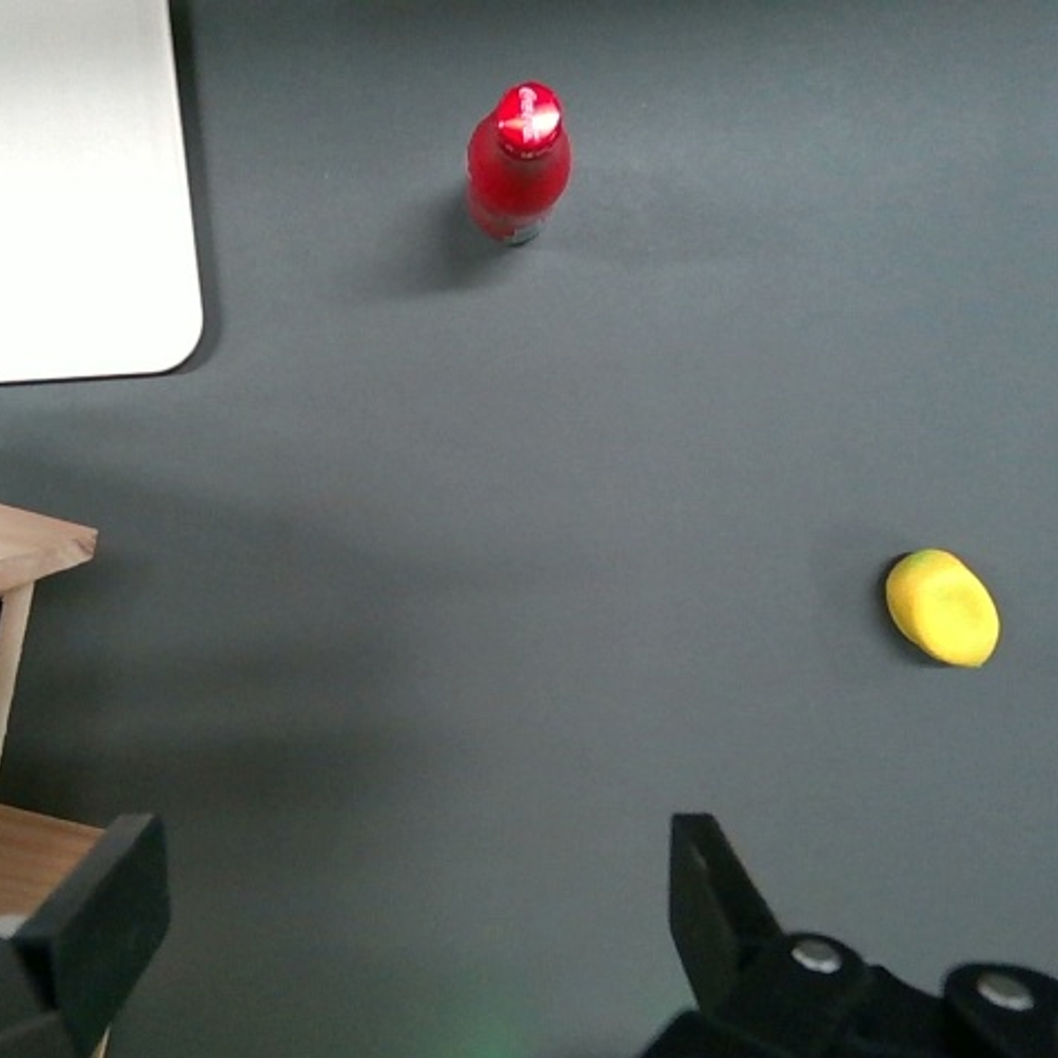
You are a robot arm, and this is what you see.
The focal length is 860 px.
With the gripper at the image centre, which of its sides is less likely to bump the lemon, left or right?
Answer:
Left
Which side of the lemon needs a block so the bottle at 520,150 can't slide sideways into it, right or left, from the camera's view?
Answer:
Left
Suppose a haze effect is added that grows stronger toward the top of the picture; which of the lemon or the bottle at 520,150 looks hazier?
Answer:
The bottle
